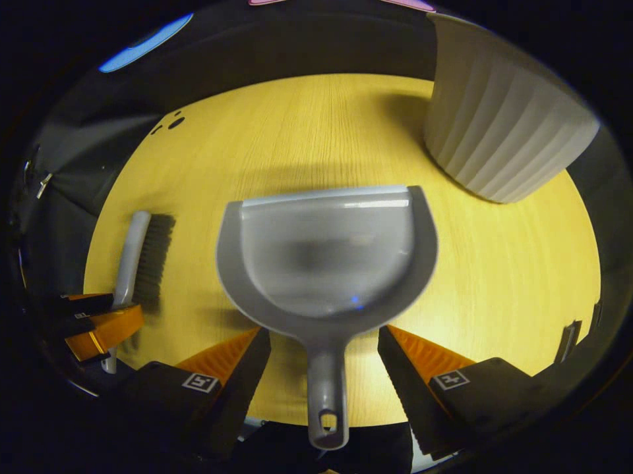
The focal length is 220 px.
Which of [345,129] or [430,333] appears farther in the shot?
[345,129]

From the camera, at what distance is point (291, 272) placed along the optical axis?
16.4 centimetres

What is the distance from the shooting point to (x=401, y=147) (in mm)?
206

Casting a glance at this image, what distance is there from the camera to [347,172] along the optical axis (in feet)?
0.66

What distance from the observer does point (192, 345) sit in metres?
0.16

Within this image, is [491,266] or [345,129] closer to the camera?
[491,266]

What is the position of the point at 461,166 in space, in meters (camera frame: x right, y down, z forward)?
(0.143, -0.080, 0.161)

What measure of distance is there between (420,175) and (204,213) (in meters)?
0.24

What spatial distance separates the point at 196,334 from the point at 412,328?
20.0cm

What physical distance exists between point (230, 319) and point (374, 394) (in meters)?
0.15

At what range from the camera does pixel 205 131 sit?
0.882 feet

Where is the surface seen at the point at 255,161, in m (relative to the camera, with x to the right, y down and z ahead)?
(-0.071, -0.100, 0.224)

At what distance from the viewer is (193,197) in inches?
8.61

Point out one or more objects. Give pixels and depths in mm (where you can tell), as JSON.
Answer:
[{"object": "grey dustpan", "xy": [328, 257], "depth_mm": 165}, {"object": "broom", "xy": [140, 257]}, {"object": "white ribbed garbage bin", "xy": [502, 125]}]

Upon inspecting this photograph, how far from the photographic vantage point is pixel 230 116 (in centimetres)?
27.2

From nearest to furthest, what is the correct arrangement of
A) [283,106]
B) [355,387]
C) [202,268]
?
[355,387] → [202,268] → [283,106]

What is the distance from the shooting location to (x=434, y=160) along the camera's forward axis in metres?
0.20

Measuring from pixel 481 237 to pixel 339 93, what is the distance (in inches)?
11.70
